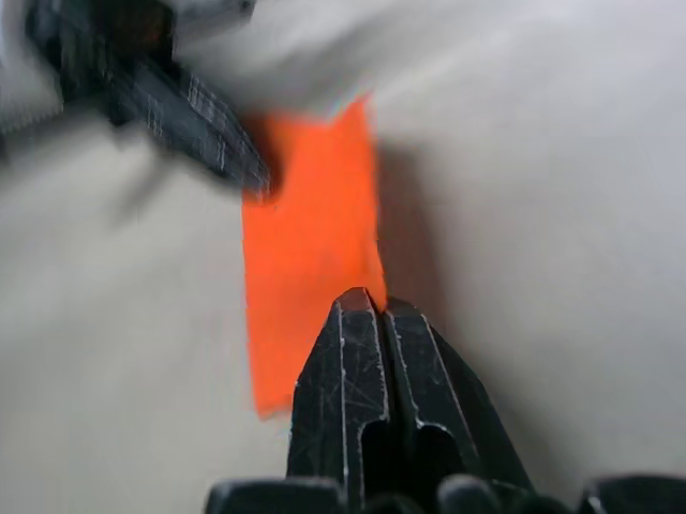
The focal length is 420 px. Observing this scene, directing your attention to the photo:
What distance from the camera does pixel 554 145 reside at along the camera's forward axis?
0.123m

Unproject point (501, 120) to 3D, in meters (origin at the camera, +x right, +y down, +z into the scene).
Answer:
(0.050, -0.043, 0.134)

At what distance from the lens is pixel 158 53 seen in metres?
0.156

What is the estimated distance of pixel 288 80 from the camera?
0.608ft

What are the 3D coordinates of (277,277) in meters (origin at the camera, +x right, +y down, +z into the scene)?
(-0.020, 0.007, 0.127)

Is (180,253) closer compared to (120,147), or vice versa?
(180,253)

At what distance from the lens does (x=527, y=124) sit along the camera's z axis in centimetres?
13.0

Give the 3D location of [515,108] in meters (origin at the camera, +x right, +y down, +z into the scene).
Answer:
(0.055, -0.047, 0.134)

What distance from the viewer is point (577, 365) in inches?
3.63

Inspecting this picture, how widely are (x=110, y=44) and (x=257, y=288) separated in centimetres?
10.0

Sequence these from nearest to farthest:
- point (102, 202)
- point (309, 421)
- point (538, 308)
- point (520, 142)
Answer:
point (309, 421) < point (538, 308) < point (520, 142) < point (102, 202)

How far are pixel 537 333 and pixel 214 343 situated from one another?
0.284 feet

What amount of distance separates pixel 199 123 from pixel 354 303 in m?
0.098

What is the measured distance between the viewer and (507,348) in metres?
0.098

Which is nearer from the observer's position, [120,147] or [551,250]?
[551,250]

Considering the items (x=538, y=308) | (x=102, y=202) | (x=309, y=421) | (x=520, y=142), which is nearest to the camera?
(x=309, y=421)

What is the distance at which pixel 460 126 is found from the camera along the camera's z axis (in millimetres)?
138

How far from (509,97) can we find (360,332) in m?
0.104

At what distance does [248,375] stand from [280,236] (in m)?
0.045

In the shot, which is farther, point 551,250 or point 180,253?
point 180,253

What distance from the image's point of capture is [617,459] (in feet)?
0.267

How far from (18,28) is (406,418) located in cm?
19.1

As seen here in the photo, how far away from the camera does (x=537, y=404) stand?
90 millimetres
